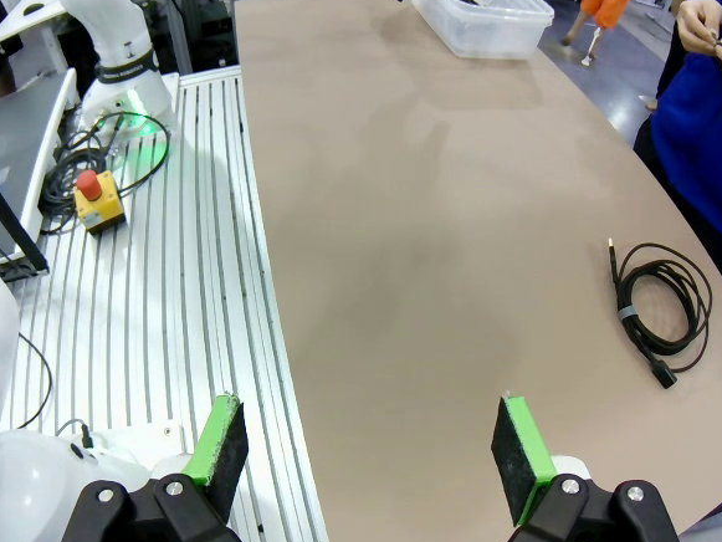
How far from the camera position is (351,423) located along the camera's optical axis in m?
0.38

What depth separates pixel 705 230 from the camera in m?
0.68

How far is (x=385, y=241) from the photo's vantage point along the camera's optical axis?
49.9cm

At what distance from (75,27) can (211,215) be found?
6.495 feet

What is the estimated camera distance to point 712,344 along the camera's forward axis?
1.429 feet

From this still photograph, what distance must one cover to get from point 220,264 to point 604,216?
1.811ft

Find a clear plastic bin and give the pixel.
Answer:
(481, 26)

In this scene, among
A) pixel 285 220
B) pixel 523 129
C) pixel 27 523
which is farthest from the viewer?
pixel 523 129

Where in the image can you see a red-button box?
(95, 193)

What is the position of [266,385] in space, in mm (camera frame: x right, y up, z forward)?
(-119, -145, 546)

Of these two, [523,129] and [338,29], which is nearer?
[523,129]

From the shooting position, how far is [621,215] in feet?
1.79

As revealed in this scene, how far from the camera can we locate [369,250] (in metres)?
0.49

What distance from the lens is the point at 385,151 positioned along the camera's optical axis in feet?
1.92

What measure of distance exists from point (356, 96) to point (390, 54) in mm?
159

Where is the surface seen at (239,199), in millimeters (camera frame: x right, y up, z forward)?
(-203, 120, 727)

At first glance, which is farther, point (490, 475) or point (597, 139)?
point (597, 139)

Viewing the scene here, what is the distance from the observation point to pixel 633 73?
8.474ft

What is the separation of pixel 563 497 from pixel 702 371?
19.27 inches
